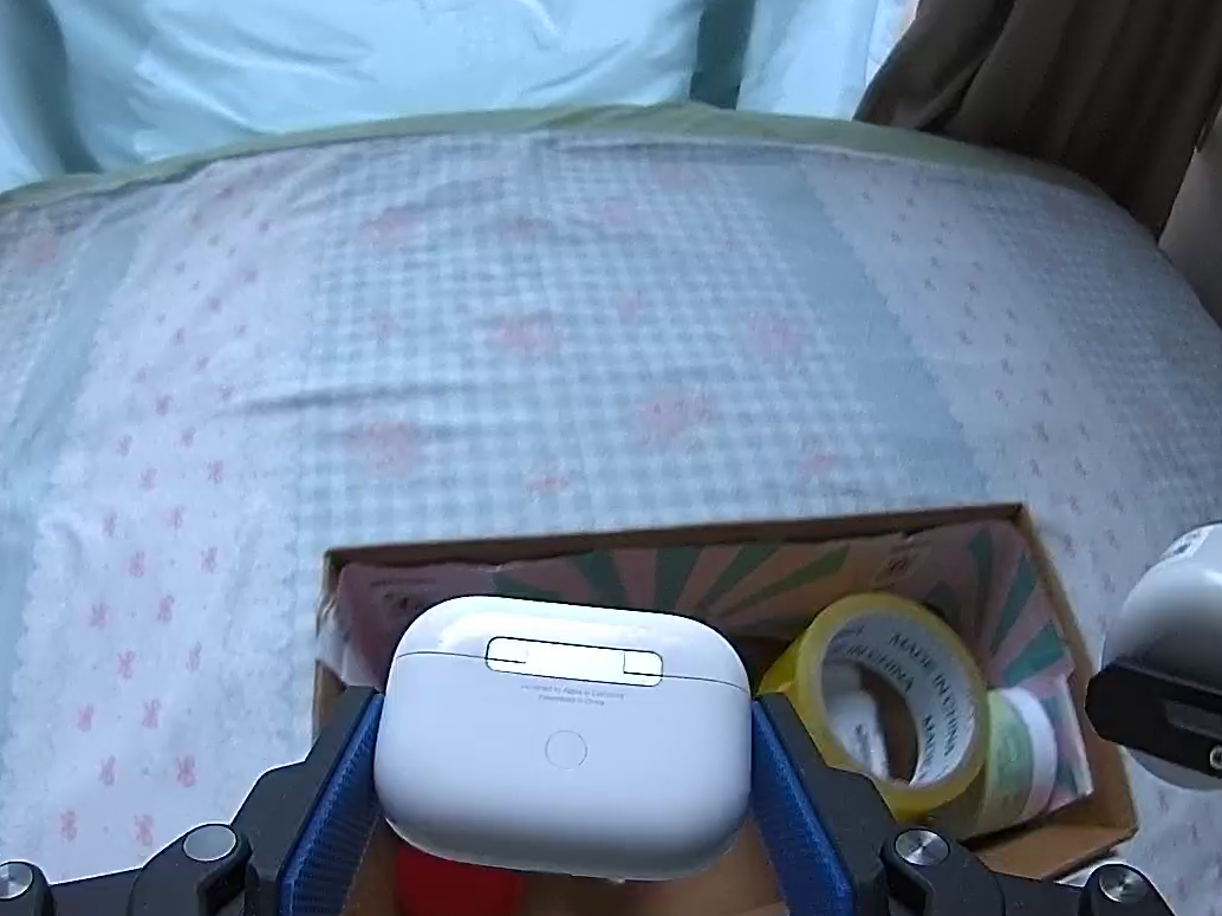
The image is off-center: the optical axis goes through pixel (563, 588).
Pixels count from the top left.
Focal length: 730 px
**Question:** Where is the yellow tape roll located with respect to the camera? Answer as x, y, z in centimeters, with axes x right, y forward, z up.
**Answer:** (13.1, 29.3, -4.6)

